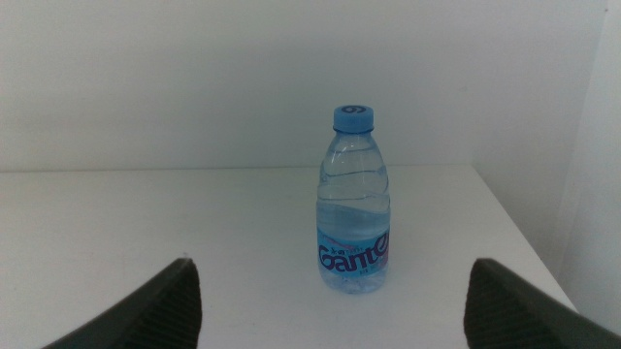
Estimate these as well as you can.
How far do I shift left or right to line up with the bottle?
Relative to the jaws, the side-to-side position of the bottle is 0.028 metres to the right.
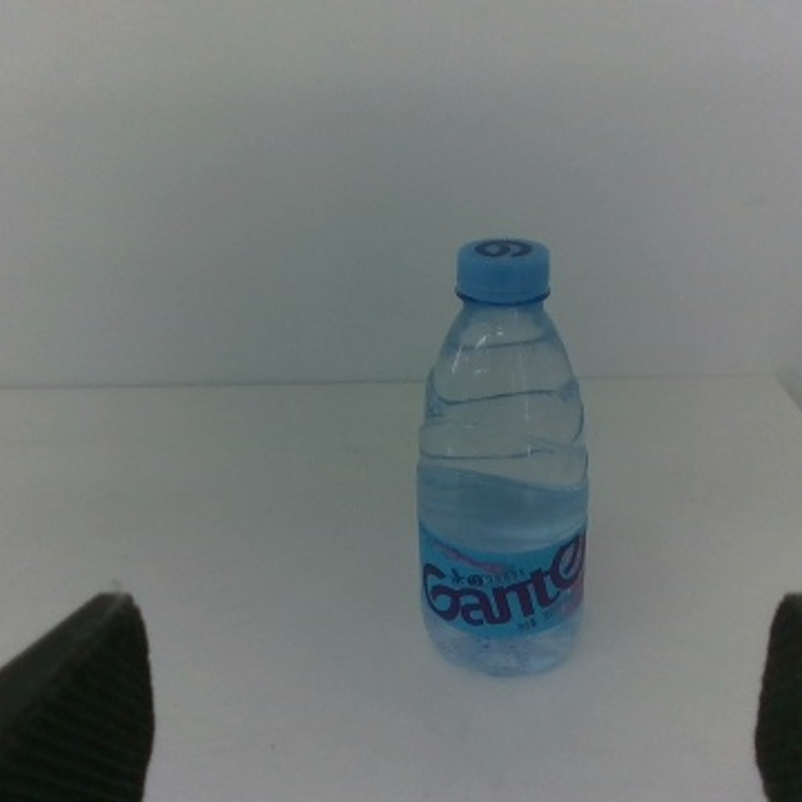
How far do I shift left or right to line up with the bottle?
Relative to the jaws, the side-to-side position of the bottle is 0.028 metres to the right.
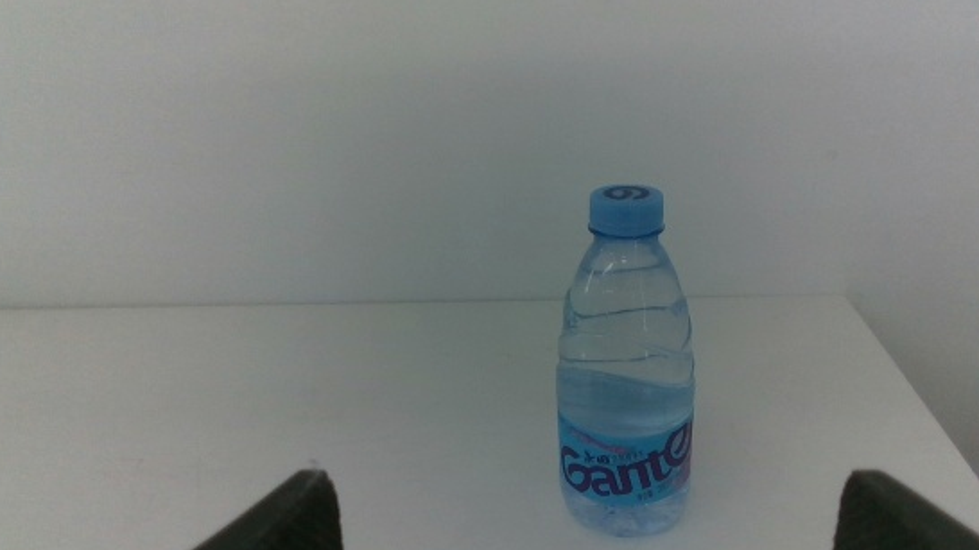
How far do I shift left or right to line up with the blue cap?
Relative to the jaws, the side-to-side position of the blue cap is 0.027 metres to the right.
